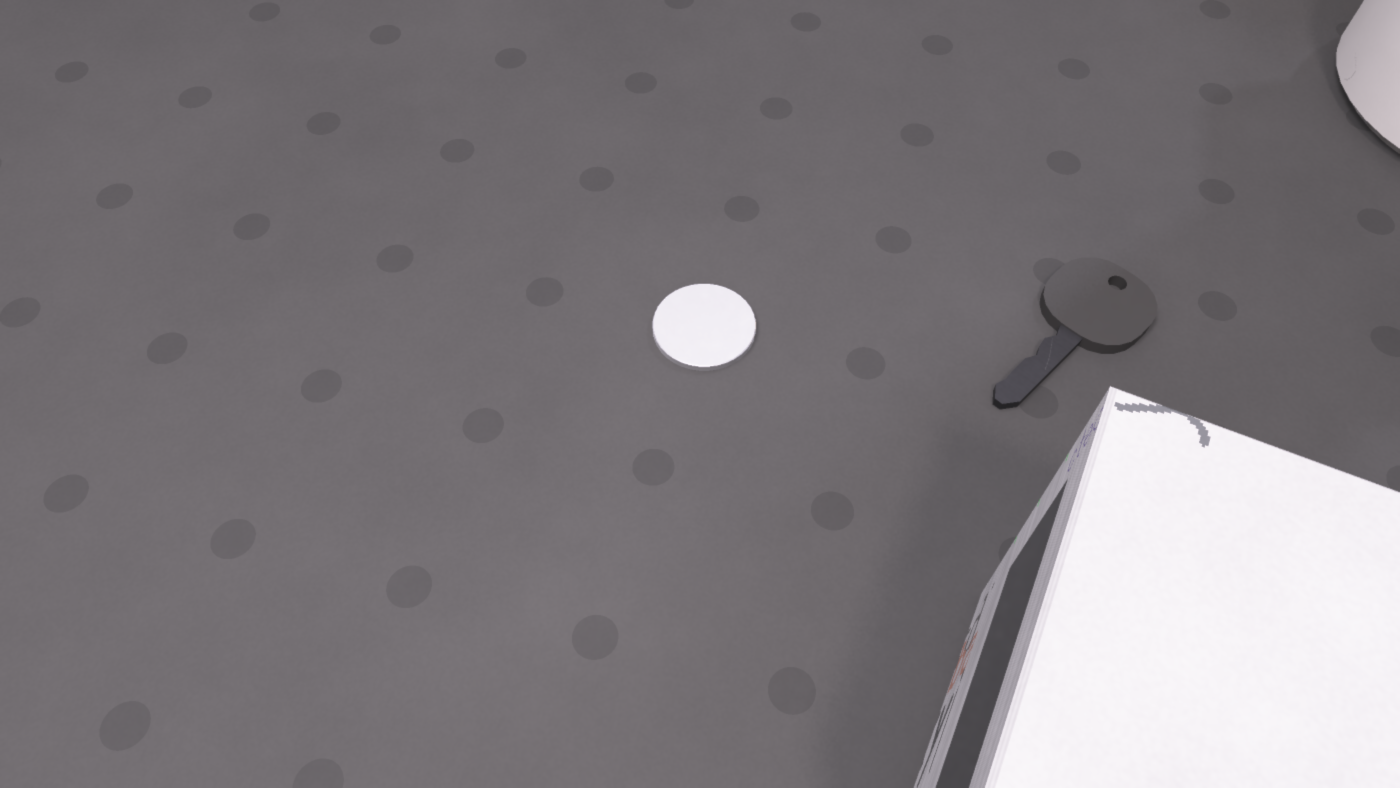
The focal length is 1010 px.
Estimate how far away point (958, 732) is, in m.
0.135
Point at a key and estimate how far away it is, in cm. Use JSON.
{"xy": [1082, 321], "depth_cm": 21.1}
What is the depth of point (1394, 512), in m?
0.115
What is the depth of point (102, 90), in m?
0.254
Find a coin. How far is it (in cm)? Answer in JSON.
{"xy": [704, 327], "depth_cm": 21.1}
